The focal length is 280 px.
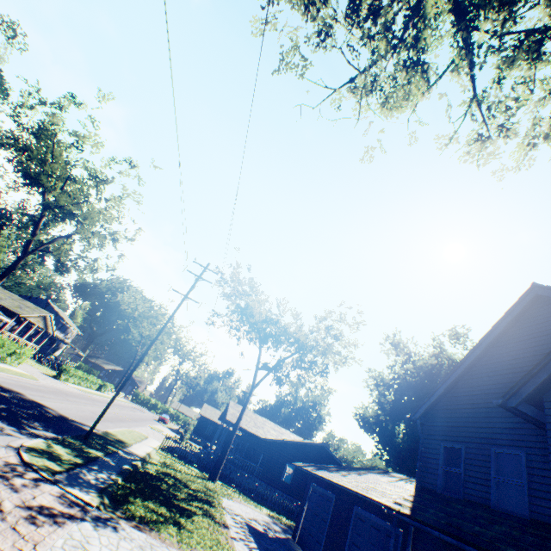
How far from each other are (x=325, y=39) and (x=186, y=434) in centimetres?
4385

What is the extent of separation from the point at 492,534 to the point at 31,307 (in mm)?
53395

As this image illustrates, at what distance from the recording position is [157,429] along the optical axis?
124ft

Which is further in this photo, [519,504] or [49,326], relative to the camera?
[49,326]

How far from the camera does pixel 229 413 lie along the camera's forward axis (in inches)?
1186

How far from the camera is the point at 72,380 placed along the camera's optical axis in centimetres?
3788

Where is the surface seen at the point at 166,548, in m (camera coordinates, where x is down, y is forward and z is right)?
(7.64, 7.70, -3.04)

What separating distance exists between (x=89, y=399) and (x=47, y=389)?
956cm

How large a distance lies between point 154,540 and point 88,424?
14.3 meters

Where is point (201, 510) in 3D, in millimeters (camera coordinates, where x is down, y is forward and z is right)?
(10463, 12242, -3309)

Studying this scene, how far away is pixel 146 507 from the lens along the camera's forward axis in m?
9.67

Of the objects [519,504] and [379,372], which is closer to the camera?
[519,504]

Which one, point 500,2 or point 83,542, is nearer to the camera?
point 83,542

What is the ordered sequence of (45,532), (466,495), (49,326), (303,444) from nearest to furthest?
(45,532)
(466,495)
(303,444)
(49,326)

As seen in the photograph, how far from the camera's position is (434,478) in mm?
9898

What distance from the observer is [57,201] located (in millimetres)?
26234

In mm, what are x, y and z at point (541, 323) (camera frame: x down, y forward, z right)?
(1577, 9094, 8795)

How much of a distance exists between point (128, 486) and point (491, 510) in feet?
40.4

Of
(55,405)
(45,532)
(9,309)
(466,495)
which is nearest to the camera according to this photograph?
(45,532)

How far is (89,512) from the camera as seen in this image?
7449 millimetres

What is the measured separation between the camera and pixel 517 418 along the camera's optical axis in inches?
328

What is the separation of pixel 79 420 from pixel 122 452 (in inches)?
210

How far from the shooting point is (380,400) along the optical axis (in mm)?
40219
